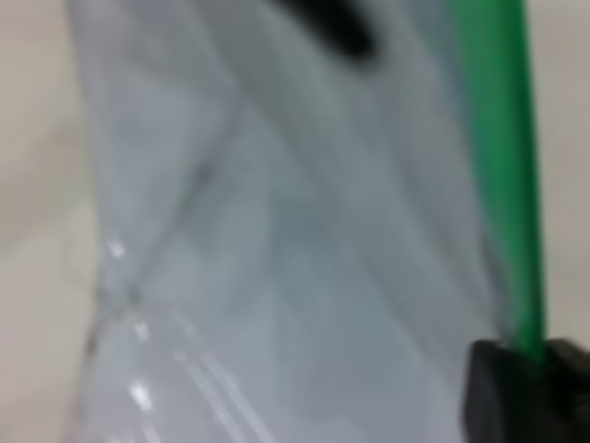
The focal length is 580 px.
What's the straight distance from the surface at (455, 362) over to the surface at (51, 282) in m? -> 0.224
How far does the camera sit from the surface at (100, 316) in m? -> 0.321
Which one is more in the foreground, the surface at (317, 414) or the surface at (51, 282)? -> surface at (317, 414)
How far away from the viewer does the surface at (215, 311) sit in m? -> 0.305
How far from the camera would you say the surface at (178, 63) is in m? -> 0.369
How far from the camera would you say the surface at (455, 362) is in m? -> 0.267
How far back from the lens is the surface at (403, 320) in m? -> 0.280
